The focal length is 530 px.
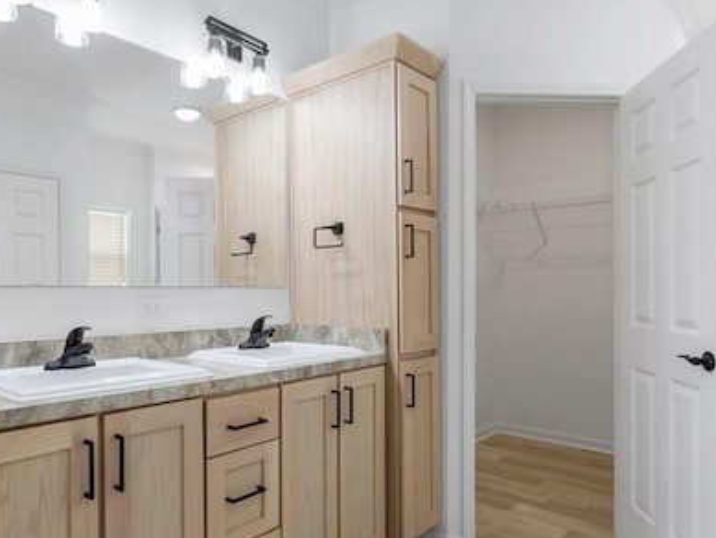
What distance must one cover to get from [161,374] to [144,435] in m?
0.18

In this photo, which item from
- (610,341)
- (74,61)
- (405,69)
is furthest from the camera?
(610,341)

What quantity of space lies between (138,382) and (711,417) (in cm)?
180

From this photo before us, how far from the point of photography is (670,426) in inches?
81.6

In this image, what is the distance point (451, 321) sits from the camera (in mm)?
2396

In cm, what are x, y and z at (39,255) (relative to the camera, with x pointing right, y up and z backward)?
(-104, 4, -163)

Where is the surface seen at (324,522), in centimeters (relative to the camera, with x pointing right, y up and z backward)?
(-12, -89, -182)

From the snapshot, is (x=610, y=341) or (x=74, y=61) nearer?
(x=74, y=61)

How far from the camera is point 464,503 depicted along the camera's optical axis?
236 cm

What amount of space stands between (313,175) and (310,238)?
11.0 inches

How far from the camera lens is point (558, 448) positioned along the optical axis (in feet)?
12.8

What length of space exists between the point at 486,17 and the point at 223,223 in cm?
147

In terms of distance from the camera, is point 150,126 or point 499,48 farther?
point 499,48

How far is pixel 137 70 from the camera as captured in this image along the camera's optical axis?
196 cm

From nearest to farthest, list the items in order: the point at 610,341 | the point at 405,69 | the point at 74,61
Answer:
the point at 74,61 → the point at 405,69 → the point at 610,341

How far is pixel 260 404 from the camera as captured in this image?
1.58 meters

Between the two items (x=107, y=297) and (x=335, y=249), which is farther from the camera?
(x=335, y=249)

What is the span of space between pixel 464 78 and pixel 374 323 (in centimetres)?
116

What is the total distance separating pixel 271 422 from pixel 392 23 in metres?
1.98

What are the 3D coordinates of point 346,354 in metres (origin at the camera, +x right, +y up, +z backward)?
(-0.05, -0.33, -2.03)

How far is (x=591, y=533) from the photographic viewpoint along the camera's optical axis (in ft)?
8.42

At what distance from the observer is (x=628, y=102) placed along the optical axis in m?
2.47

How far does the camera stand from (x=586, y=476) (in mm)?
3345
